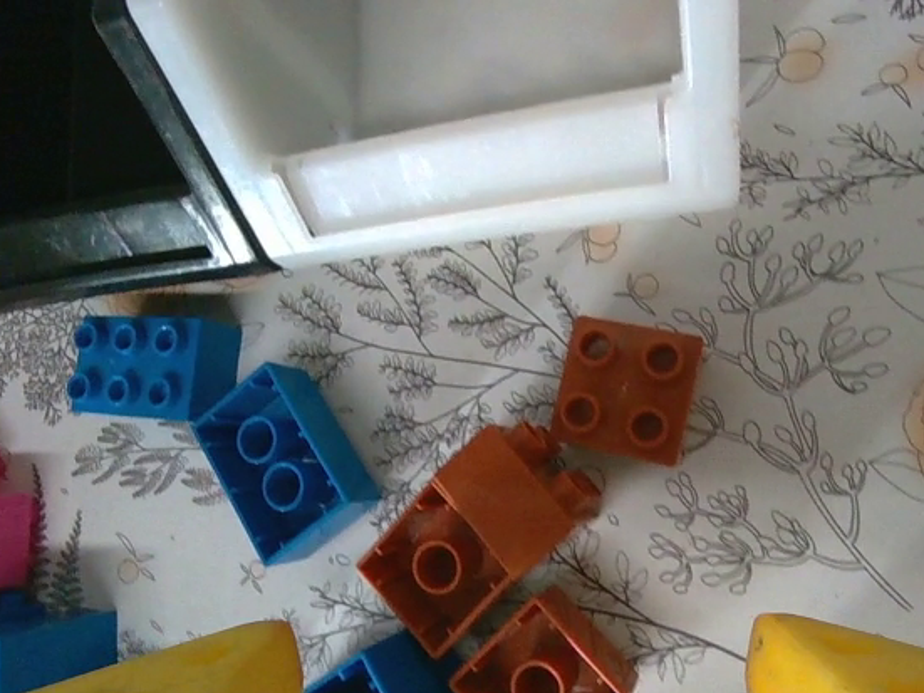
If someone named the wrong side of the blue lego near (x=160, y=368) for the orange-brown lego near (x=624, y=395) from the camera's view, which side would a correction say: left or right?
Right
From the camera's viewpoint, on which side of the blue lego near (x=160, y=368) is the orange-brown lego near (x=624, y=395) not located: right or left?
Left
